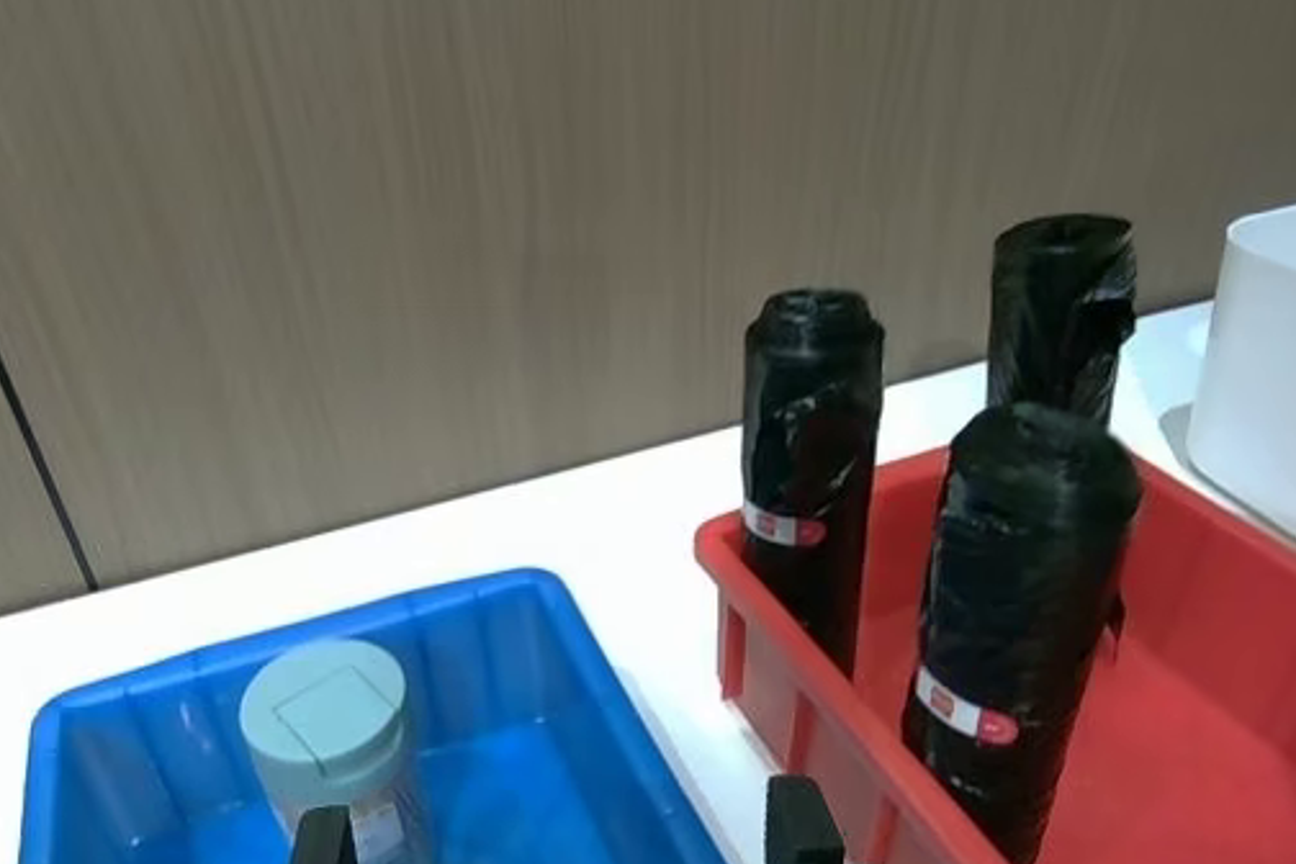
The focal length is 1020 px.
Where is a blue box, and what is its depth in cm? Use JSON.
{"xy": [150, 834], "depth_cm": 34.8}
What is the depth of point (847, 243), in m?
0.53
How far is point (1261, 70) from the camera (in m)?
0.55
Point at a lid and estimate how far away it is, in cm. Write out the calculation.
Location: (322, 711)
Endpoints: (240, 722), (405, 722)
Apparent span = 405 - 240 = 165 px
Actual span ≈ 4.7 cm
Distance = focal length * actual span / apparent span = 1020 * 4.7 / 165 = 29.1 cm
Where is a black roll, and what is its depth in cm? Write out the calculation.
Location: (813, 345)
Endpoints: (743, 478), (869, 482)
Apparent span = sqrt((869 - 743)^2 + (482 - 478)^2) = 126 px
Actual span ≈ 3.8 cm
Distance = focal length * actual span / apparent span = 1020 * 3.8 / 126 = 30.8 cm
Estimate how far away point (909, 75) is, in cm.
48.7
